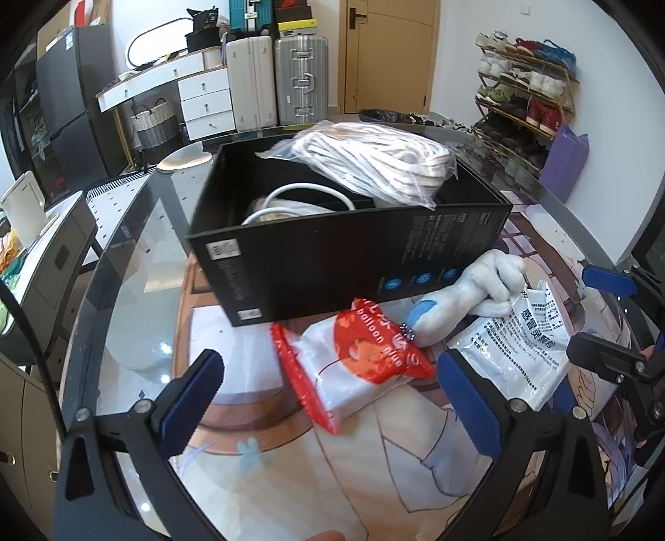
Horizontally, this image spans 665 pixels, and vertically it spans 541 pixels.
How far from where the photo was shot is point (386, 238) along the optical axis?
0.12 metres

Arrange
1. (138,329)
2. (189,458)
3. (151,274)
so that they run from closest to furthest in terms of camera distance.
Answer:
(189,458), (138,329), (151,274)

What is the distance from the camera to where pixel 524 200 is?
279 mm

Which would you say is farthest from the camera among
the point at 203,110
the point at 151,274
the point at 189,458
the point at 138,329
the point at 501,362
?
the point at 203,110

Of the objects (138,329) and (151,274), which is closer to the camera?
(138,329)

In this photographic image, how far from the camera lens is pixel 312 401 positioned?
0.11 m

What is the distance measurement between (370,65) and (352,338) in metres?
2.45

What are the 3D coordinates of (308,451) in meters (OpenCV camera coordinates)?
(-0.011, 0.087, 0.105)

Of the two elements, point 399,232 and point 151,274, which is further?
point 151,274

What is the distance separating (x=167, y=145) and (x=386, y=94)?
1934 millimetres

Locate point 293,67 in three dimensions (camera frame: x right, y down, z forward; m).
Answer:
(-0.241, -1.333, 1.211)

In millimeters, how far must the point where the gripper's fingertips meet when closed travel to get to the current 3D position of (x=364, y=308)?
26

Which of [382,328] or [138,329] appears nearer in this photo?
[382,328]

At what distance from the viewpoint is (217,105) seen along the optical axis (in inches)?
51.11

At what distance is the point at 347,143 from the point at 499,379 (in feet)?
0.56

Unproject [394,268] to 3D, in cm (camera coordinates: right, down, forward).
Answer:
(3.5, -0.4, 13.9)

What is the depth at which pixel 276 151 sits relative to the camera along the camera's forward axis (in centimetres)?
15.8

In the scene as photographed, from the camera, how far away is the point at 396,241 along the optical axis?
0.405 ft

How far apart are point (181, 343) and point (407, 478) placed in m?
0.15

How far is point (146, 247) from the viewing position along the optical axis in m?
0.21

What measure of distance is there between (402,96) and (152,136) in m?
2.20

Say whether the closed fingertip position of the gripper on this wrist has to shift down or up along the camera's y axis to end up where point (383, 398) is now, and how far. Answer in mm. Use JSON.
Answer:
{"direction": "down", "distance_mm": 31}

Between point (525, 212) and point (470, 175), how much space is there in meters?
0.19

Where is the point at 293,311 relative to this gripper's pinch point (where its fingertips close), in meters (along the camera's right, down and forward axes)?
(-0.022, -0.014, 0.019)

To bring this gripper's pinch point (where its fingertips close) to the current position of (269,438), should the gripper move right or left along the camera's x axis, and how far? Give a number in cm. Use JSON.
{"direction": "left", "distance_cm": 3.1}

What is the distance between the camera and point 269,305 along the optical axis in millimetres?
139

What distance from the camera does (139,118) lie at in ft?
3.66
